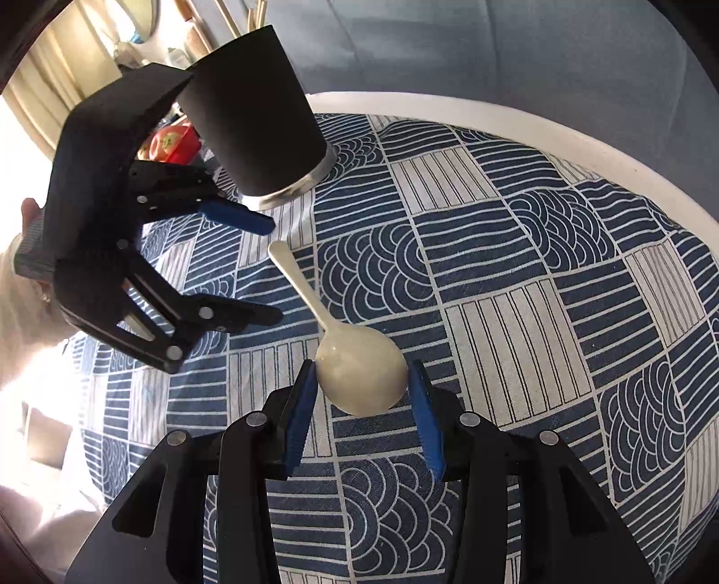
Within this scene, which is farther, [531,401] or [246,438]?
[531,401]

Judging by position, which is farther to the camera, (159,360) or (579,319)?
(579,319)

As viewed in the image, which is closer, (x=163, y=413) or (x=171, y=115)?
(x=163, y=413)

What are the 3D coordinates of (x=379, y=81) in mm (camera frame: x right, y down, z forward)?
(31, -310, 303)

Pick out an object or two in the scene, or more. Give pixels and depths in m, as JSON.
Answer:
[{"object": "blue patterned tablecloth", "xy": [517, 279], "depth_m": 0.148}, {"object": "cream plastic spoon", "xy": [310, 306], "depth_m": 0.143}, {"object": "black utensil holder", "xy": [252, 121], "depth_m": 0.178}]

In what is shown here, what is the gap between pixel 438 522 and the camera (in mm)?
100

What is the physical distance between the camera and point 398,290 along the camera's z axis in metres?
0.167

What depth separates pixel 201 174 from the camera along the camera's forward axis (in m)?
0.162

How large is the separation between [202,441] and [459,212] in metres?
0.199

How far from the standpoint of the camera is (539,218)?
6.36 inches

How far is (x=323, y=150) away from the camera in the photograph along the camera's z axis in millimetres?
247

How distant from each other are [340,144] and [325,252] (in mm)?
158

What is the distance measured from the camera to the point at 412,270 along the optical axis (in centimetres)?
17.2

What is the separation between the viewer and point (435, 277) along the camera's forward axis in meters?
0.166

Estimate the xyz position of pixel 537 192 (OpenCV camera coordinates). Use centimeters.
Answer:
(14.0, -8.2, 17.1)

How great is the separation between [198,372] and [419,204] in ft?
0.699

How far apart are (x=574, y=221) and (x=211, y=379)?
0.957ft

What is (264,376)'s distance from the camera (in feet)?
0.545
